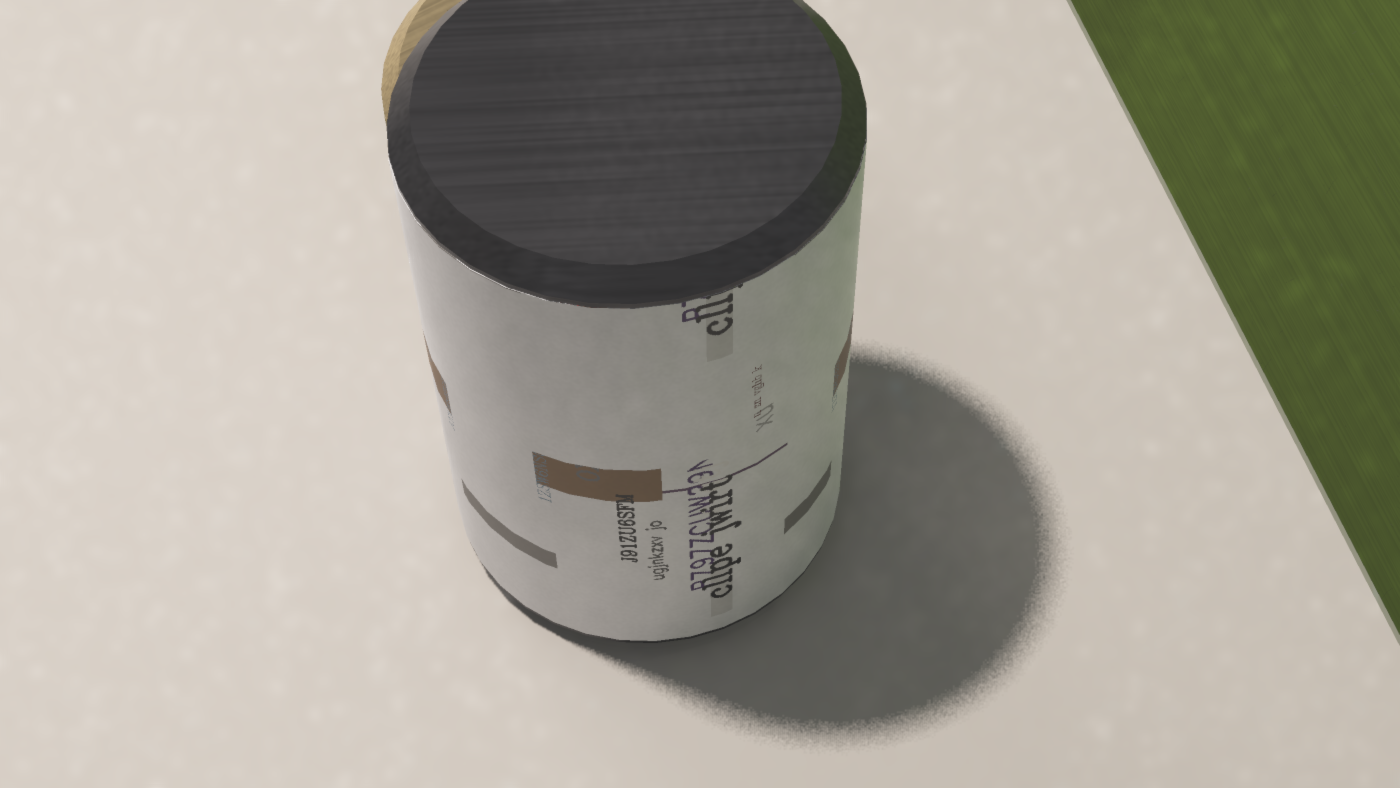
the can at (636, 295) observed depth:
30.0cm.
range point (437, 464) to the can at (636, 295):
12.3cm.
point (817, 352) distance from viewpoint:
33.5cm.
